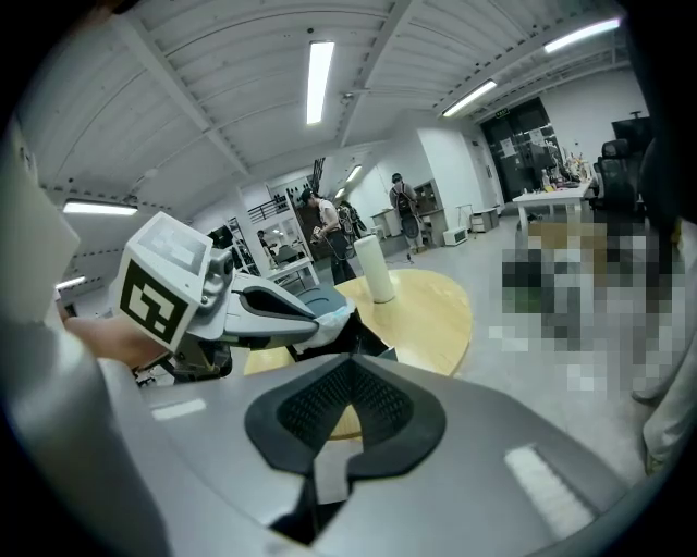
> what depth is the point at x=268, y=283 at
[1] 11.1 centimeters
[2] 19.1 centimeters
[2] 19.1 centimeters
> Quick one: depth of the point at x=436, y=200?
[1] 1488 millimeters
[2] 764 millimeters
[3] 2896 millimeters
[3] 2896 millimeters
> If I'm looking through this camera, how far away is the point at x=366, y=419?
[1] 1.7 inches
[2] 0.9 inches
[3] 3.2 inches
[3] 3.2 inches
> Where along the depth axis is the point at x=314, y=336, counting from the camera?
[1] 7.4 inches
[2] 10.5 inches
[1] 7.4 inches
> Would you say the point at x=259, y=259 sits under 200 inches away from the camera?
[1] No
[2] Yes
[2] Yes
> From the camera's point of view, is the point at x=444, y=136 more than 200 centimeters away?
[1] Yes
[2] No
[1] Yes
